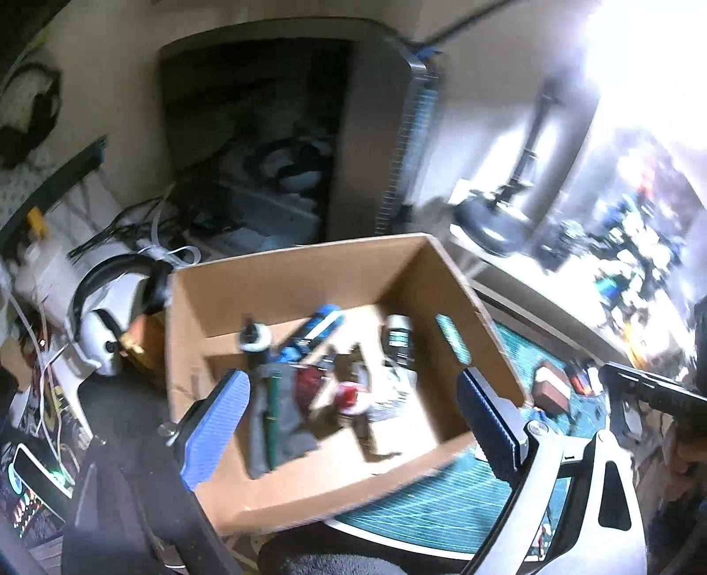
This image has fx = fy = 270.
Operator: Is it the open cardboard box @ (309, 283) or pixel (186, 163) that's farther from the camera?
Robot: pixel (186, 163)
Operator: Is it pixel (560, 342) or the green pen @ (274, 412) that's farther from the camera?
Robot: pixel (560, 342)
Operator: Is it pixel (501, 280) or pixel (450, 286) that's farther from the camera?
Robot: pixel (501, 280)
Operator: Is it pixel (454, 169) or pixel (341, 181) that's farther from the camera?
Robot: pixel (454, 169)
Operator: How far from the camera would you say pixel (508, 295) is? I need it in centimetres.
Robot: 51.0
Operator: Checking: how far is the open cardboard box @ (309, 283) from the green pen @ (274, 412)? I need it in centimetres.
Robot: 16.9
